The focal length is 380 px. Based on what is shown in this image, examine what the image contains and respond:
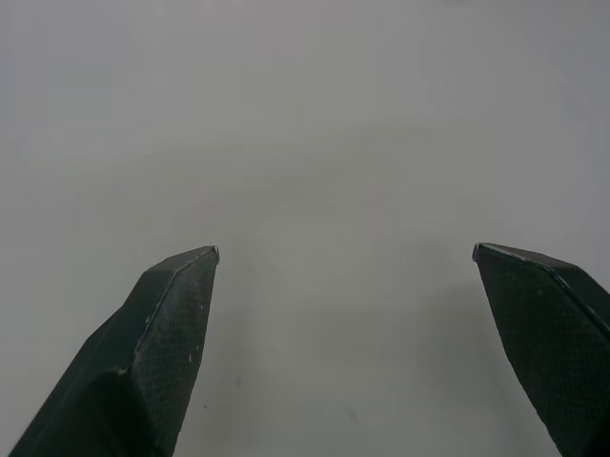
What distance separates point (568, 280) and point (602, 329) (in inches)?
0.45

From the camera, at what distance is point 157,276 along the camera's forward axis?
73mm

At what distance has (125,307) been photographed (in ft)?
0.213

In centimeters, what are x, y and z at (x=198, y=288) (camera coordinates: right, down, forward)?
(-2.4, 1.3, 8.5)

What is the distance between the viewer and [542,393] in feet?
0.237

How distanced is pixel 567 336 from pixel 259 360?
2.84 inches

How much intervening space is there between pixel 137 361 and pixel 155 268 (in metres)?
0.024

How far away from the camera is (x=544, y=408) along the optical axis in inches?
2.82

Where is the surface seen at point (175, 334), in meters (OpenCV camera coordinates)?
(-0.024, 0.020, 0.070)

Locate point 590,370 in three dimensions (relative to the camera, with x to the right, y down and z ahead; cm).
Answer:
(4.7, 2.3, 6.1)

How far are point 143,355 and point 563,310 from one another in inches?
2.88

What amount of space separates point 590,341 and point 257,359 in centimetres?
7.6

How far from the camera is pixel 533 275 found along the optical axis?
0.075m

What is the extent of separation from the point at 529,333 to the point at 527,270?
0.013m

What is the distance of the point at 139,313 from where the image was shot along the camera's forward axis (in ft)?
0.208

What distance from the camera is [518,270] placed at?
8.0cm

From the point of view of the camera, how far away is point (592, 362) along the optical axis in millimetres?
61

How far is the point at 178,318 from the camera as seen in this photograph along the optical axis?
7.2 centimetres
